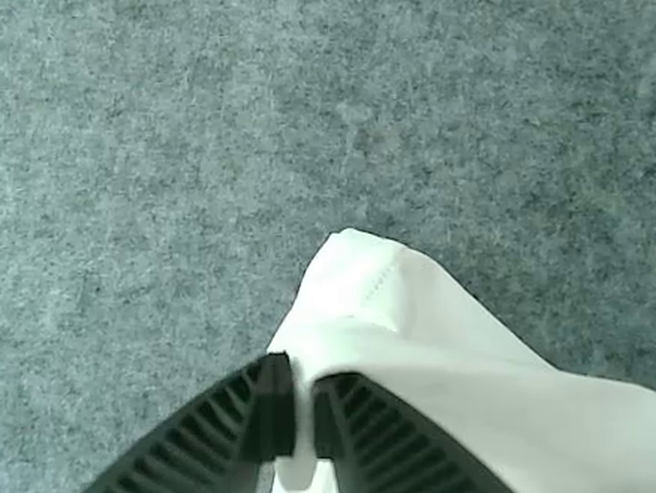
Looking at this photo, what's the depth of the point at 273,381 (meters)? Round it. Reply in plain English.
From the look of it, the point at 273,381 is 0.12 meters from the camera.

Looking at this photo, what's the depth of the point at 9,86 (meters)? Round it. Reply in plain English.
From the look of it, the point at 9,86 is 0.23 meters from the camera.

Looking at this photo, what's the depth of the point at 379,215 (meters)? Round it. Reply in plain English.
From the look of it, the point at 379,215 is 0.22 meters from the camera.

